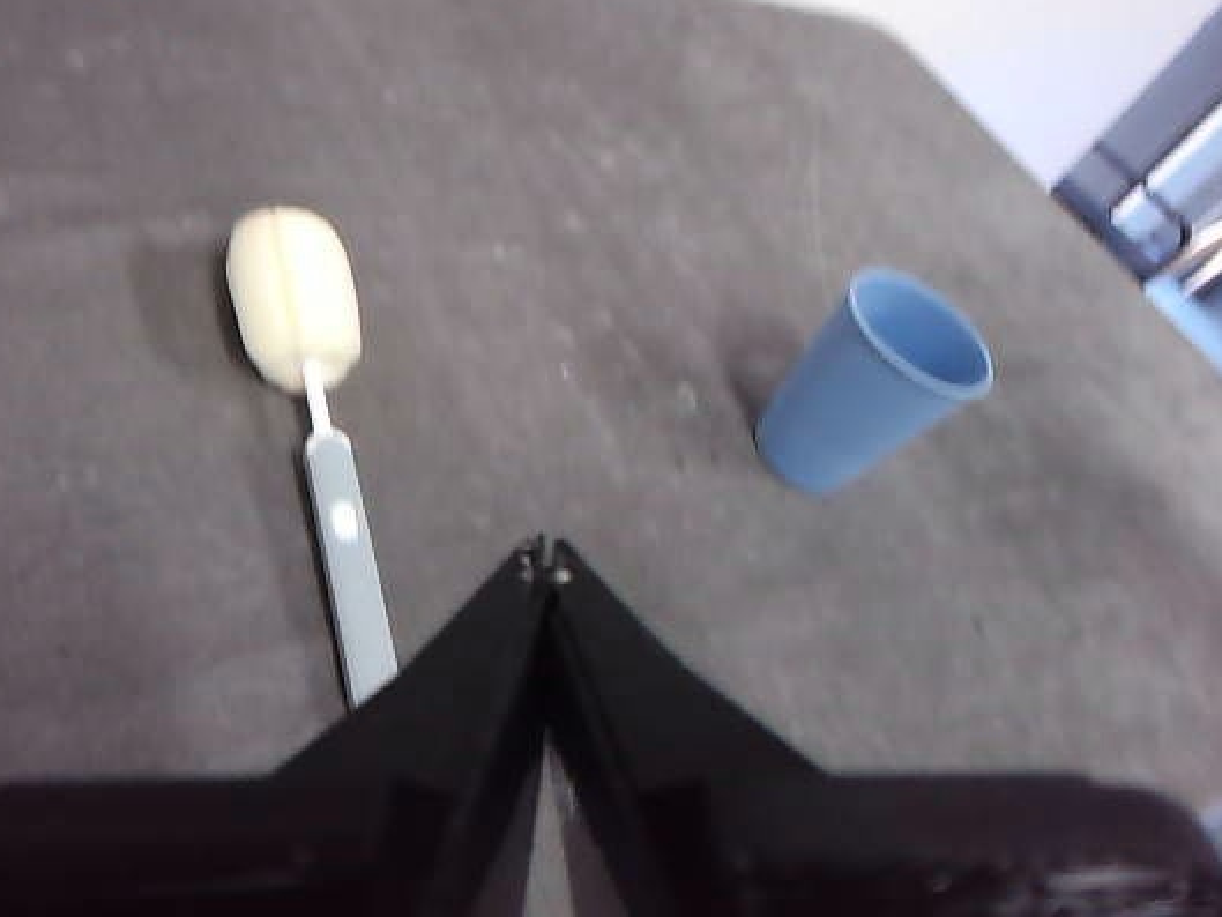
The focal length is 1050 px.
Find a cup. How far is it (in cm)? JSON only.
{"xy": [892, 361], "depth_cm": 48.2}
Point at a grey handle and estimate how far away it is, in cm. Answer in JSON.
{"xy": [359, 615], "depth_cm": 38.6}
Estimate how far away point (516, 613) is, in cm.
10.8
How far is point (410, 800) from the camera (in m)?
0.062
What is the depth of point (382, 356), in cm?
50.0
